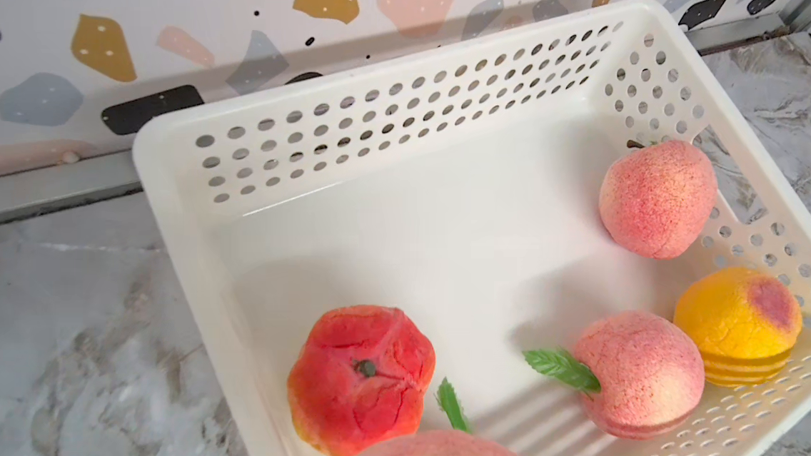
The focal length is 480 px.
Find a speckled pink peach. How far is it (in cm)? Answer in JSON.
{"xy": [660, 184], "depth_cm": 30.3}
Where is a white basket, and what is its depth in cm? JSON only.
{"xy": [403, 181], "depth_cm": 32.1}
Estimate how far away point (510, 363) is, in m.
0.302
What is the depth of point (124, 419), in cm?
24.0
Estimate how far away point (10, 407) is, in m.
0.229
